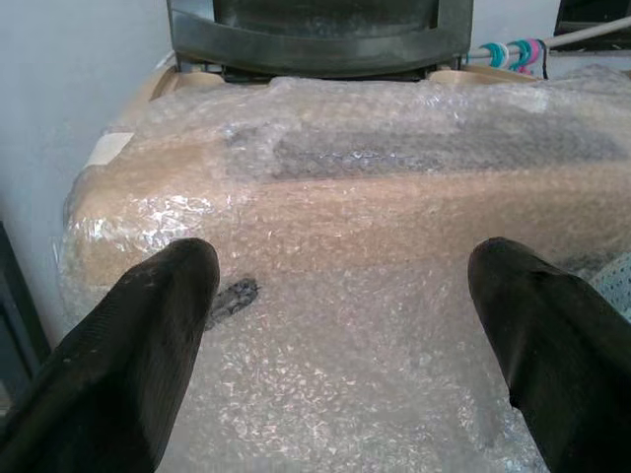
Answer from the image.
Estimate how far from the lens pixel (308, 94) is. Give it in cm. Roughly 30 cm from the viewpoint.
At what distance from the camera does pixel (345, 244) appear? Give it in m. That's 0.25 m.
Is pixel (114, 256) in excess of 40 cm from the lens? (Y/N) N
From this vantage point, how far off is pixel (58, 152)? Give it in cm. About 71 cm.
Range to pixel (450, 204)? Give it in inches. Pixel (450, 204) sits about 10 in away.
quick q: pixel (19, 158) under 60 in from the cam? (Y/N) Y
